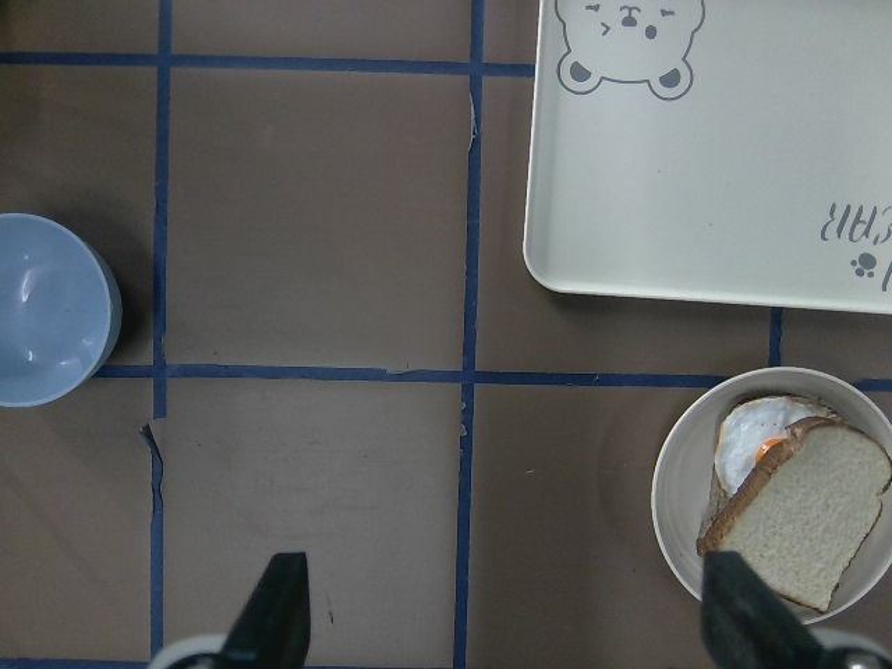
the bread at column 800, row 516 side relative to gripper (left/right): right
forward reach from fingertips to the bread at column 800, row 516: 30.2 cm
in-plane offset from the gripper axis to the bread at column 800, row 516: 24.5 cm to the right, 10.7 cm down
